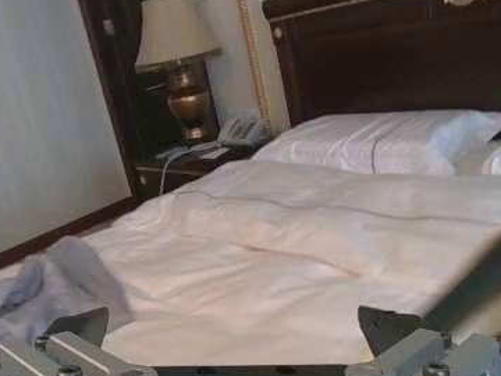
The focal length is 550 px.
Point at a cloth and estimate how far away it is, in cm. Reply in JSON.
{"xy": [66, 282], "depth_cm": 123.0}
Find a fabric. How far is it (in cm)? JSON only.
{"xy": [405, 142], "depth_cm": 173.8}
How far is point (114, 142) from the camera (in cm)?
402.4
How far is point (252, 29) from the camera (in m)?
2.604
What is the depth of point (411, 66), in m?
2.022
